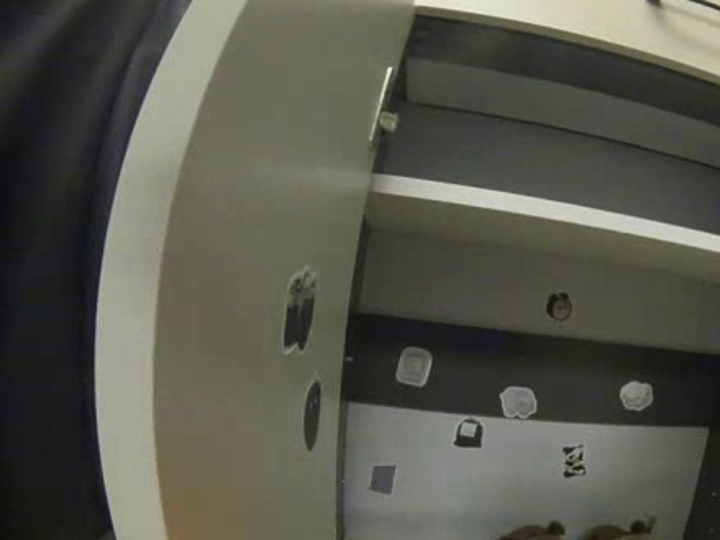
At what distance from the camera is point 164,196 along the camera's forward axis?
10.0 centimetres

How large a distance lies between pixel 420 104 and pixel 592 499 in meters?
0.628

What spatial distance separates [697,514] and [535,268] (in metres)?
0.459

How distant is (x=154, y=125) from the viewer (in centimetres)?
10.1

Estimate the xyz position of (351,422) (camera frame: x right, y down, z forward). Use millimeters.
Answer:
(-18, 207, 622)

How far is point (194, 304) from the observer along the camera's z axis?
0.118 metres

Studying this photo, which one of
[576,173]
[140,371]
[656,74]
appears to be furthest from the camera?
[576,173]

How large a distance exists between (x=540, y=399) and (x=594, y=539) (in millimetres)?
226

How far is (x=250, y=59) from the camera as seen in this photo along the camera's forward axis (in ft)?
0.390

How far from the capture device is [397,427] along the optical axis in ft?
2.024

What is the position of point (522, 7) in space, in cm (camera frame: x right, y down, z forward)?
(10.0, -22.7, 33.8)

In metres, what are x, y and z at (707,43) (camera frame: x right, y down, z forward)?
(0.257, -0.224, 0.324)

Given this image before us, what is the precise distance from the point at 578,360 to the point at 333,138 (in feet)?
1.641

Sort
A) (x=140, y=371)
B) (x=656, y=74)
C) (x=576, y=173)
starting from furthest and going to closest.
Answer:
(x=576, y=173), (x=656, y=74), (x=140, y=371)

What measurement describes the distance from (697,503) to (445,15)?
2.400 ft

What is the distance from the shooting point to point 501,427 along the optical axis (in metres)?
0.604

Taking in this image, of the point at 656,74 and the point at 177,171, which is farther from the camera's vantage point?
the point at 656,74

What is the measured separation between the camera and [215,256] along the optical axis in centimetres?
12.8

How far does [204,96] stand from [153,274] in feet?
0.135

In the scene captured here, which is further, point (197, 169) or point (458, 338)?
point (458, 338)

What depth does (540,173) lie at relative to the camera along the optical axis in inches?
23.58

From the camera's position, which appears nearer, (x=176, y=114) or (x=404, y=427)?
(x=176, y=114)

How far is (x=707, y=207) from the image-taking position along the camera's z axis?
0.579 meters
